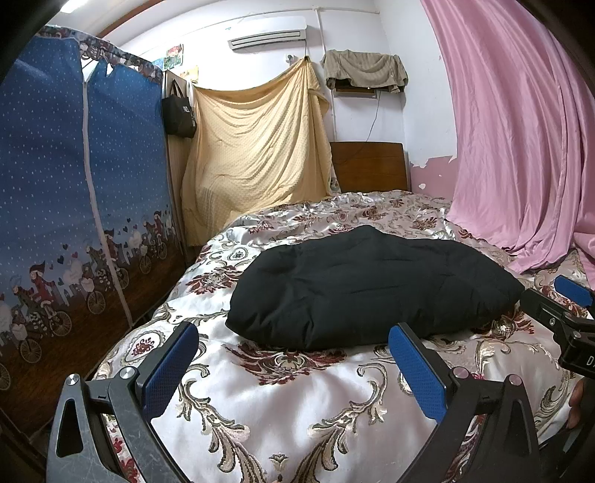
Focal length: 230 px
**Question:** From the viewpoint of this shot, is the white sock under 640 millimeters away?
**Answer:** No white sock in view, so I can't say.

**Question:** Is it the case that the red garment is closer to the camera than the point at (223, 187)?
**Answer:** I can't answer that: there isn't a red garment in the photo.

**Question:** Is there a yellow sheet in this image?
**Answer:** yep

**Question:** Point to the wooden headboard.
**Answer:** (367, 167)

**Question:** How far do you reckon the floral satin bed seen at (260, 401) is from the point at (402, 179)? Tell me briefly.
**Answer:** Just about 2200 millimeters.

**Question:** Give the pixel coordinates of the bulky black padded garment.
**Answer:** (364, 286)

